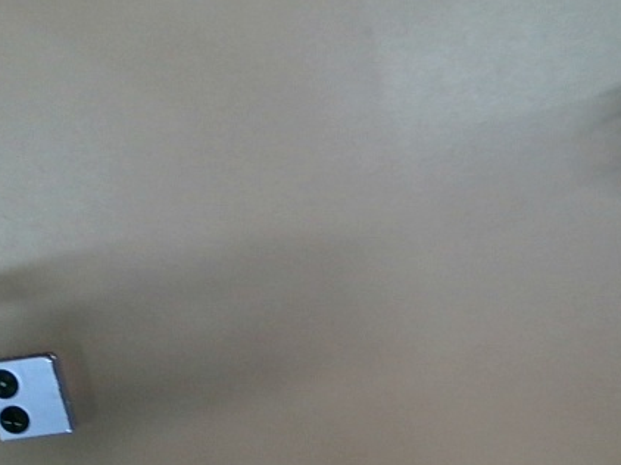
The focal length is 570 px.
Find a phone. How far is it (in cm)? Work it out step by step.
Location: (25, 389)
Endpoints: (19, 358), (34, 436)
Size in pixels = sqrt((34 - 19)**2 + (436 - 358)**2) = 79 px
Real size ~ 8.4 cm
Distance from the camera = focal length * real size / size in pixels = 570 * 8.4 / 79 = 60.6 cm
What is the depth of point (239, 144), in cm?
53.2
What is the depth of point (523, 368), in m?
0.582
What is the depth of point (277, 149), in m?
0.533
